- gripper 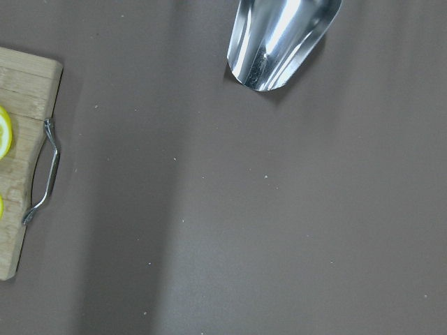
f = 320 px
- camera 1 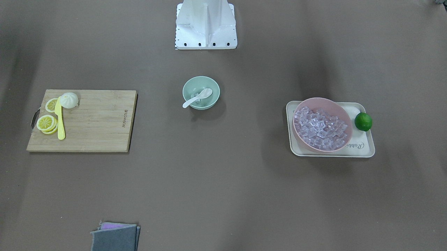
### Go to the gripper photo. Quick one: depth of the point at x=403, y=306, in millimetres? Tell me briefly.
It's about 364mm away.

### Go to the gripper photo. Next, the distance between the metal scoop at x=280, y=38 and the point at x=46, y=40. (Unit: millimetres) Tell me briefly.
They're about 254mm apart.

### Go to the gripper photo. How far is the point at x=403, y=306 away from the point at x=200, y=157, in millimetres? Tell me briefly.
Close to 285mm.

